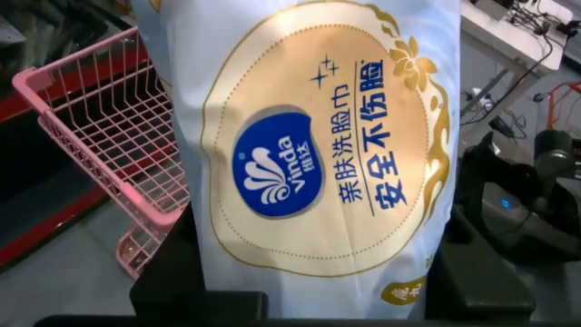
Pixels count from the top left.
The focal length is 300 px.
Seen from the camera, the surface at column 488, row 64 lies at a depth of 2.5 meters.
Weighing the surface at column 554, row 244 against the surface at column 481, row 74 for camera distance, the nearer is the surface at column 554, row 244.
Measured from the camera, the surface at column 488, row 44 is 1.0 meters away.
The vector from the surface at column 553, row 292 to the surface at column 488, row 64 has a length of 1.8 meters.
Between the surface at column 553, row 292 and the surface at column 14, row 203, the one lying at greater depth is the surface at column 553, row 292.
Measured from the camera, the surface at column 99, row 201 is 1.0 meters away.
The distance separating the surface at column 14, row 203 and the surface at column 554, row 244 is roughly 2.0 meters.
